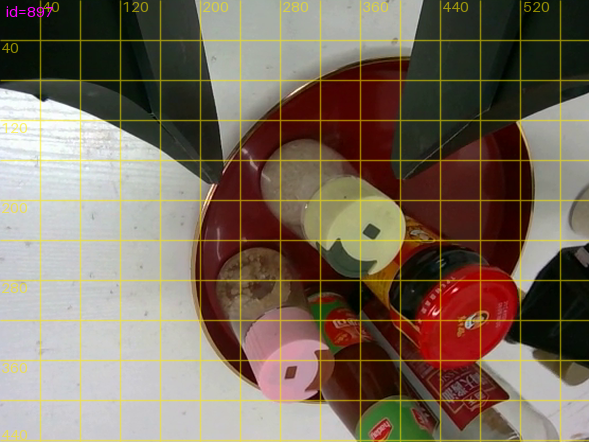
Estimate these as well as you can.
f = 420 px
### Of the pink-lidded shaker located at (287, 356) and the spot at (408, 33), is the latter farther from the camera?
yes

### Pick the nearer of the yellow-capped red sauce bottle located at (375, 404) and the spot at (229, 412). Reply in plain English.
Going with the yellow-capped red sauce bottle located at (375, 404).

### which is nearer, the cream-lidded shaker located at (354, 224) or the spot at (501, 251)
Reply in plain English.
Looks like the cream-lidded shaker located at (354, 224).

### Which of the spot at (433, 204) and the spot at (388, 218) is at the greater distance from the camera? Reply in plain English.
My answer is the spot at (433, 204).

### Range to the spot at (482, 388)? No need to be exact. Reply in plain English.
25 cm or so.

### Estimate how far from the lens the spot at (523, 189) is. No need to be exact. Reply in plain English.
Depth: 36 cm.

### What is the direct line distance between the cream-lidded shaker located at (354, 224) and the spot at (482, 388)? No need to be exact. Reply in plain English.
Roughly 13 cm in a straight line.

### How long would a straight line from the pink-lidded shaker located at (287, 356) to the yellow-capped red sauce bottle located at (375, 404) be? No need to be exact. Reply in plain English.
approx 6 cm

